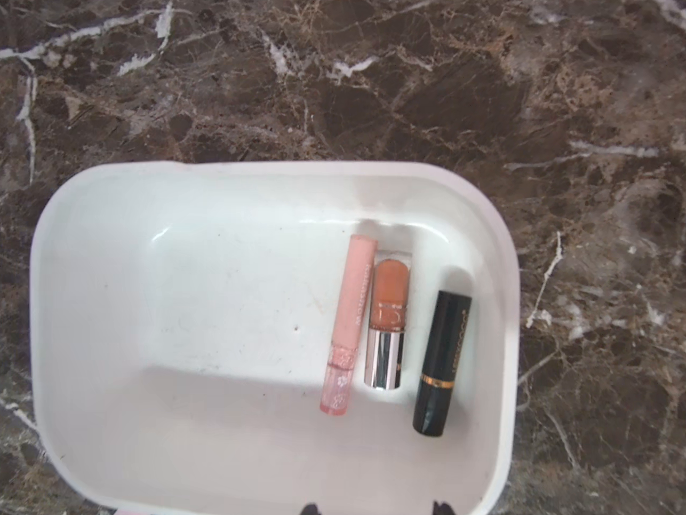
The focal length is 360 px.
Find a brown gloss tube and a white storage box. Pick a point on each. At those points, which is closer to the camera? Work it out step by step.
Brown gloss tube: pixel (386, 328), depth ≈ 20.4 cm
White storage box: pixel (187, 266), depth ≈ 24.2 cm
Comparison: 20.4 < 24.2
Answer: brown gloss tube
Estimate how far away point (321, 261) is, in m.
0.228
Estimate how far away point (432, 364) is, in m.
0.204
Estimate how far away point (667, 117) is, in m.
0.199
